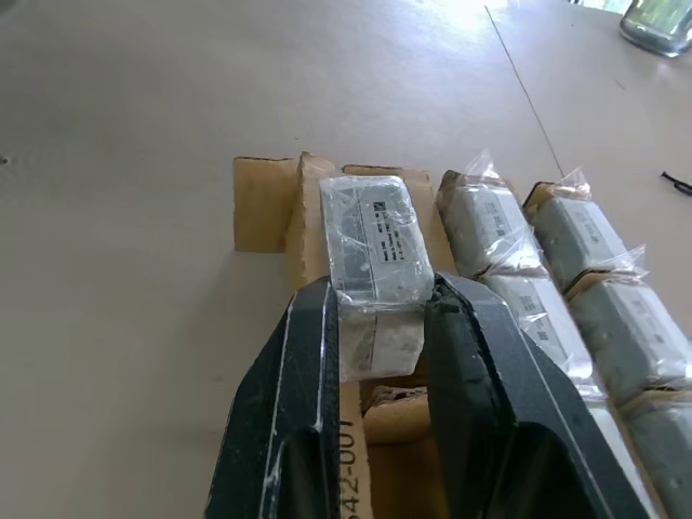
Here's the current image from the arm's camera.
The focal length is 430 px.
Estimate how far from the lens the spot at (x=501, y=41) is. Answer in a sentence. The camera sees the spot at (x=501, y=41) at a depth of 395 millimetres.
From this vantage point, how far off is the spot at (x=561, y=388)? Answer in a sentence. In camera coordinates, the spot at (x=561, y=388) has a depth of 61 millimetres.
Less than 80 millimetres from the camera: is that where the spot at (x=463, y=223) is? nope
The spot at (x=394, y=163) is how far from the spot at (x=501, y=41)? Answer in a sentence. The segment joining the spot at (x=501, y=41) and the spot at (x=394, y=163) has a length of 234 millimetres.
